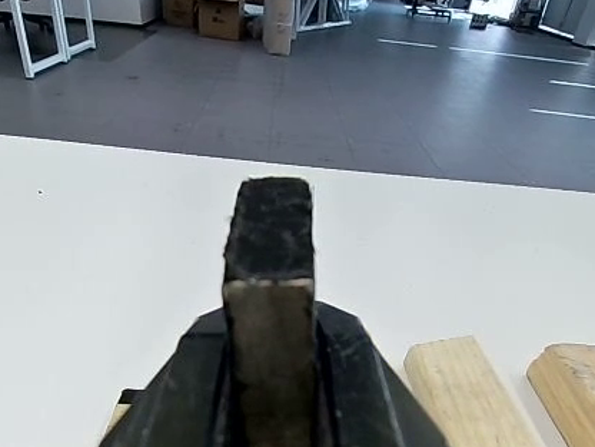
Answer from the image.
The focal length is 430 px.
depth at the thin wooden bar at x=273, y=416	0.068 m.
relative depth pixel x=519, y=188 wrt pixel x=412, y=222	0.080 m.
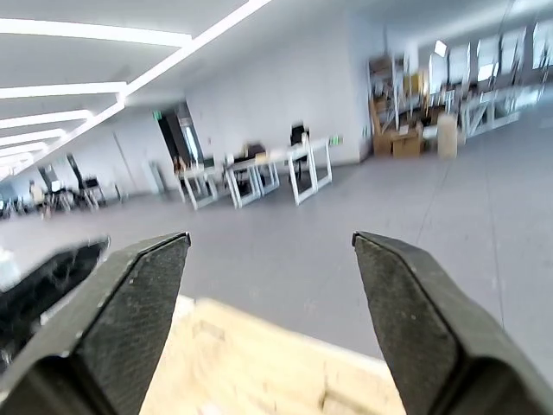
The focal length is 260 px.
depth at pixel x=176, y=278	0.091 m.
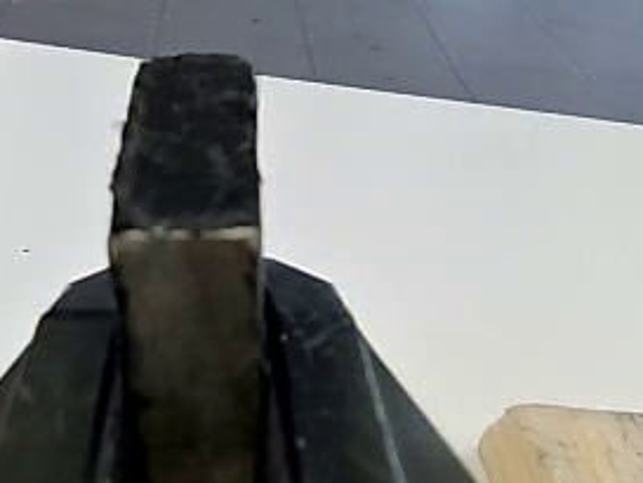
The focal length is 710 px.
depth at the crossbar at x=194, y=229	0.060 m.
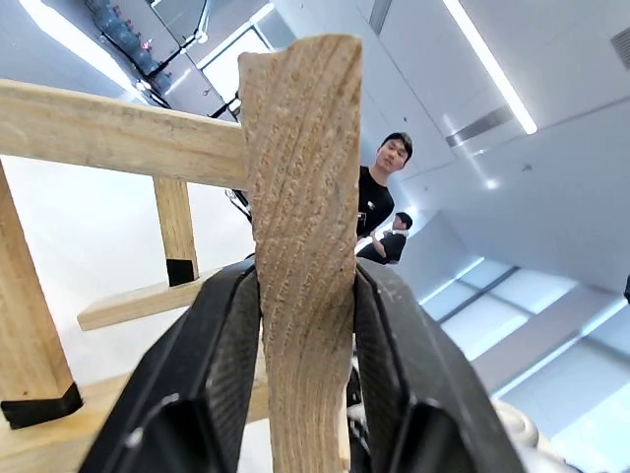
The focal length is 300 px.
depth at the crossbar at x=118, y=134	0.100 m.
